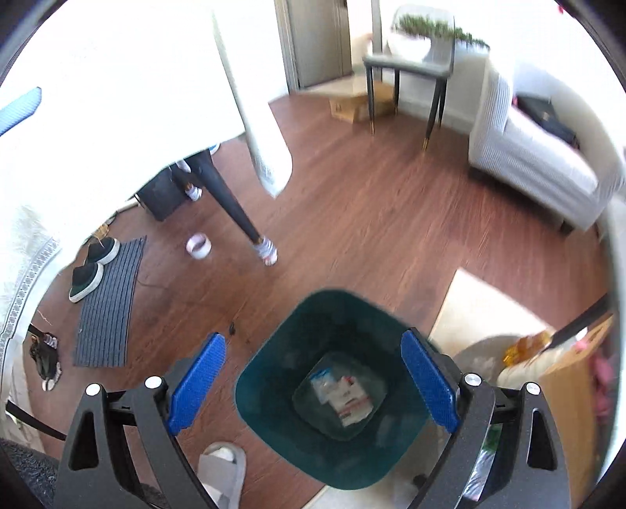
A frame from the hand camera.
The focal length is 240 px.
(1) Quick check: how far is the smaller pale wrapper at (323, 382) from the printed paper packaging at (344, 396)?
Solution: 2.3 inches
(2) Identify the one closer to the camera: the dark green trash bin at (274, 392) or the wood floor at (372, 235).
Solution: The dark green trash bin
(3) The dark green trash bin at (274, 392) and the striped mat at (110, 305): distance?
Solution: 30.7 inches
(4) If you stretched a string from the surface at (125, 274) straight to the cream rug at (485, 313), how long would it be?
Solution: 50.1 inches
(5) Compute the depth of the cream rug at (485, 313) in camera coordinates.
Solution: 21.1 inches
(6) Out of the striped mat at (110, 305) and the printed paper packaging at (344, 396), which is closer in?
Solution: The printed paper packaging
